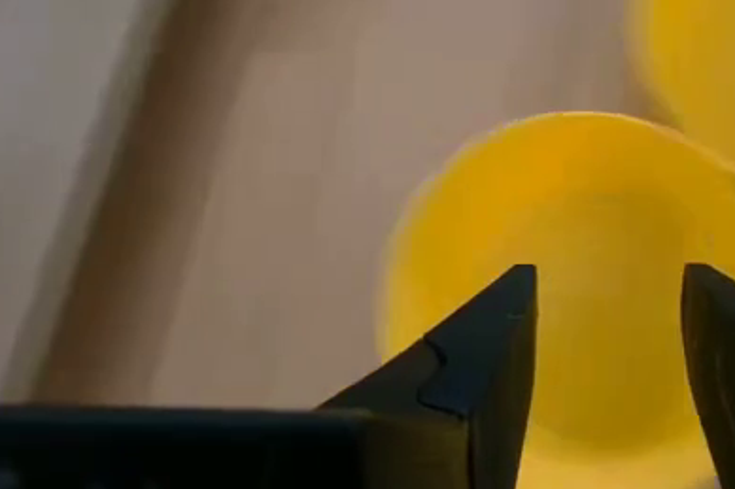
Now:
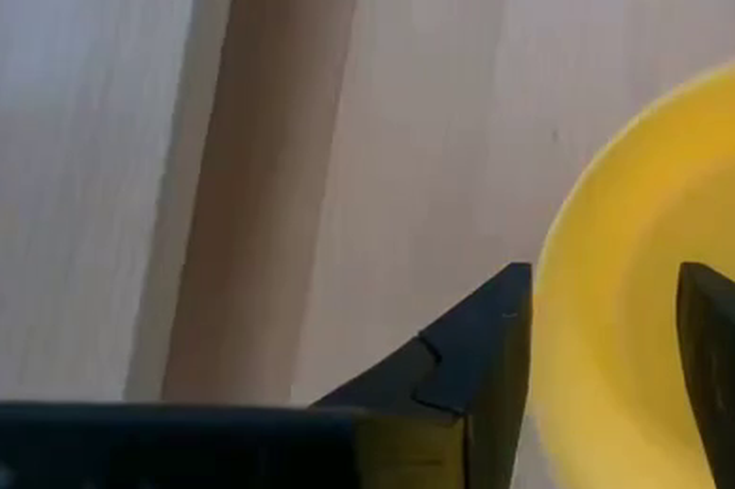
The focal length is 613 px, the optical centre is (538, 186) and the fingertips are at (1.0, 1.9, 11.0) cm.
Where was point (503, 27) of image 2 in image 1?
[342, 113]
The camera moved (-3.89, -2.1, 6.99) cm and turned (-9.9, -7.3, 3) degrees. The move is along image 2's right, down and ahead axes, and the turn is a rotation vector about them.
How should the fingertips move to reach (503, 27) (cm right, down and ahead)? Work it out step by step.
Match in image 1: (342, 113)
Lens distortion: small
With the camera's turn undone = (342, 113) rotated by (9.9, 7.3, -3) degrees = (414, 15)
Parallax in x = 414 - 503 = -89 px
Pixels from centre = 414 - 538 = -124 px
Depth = (focal length × move right - pixels from centre × move ahead) / parallax = (613 × (-3.89) - (-124) × 6.99) / (-89) = (-2384.57 - (-866.76)) / (-89) = -1517.81 / (-89) = 17.1 cm
Right of the camera = (x - centre x) × depth / focal length = (503 - 538) × 17.1 / 613 = -1.0 cm
Down from the camera = (y - centre y) × depth / focal length = (27 - 186) × 17.1 / 613 = -4.4 cm
From the fingertips = (right, down, depth) - fingertips = (-1.0, -4.4, 17.1) - (1.0, 1.9, 11.0) = (-2.0, -6.3, 6.1) cm
Between the fingers? no
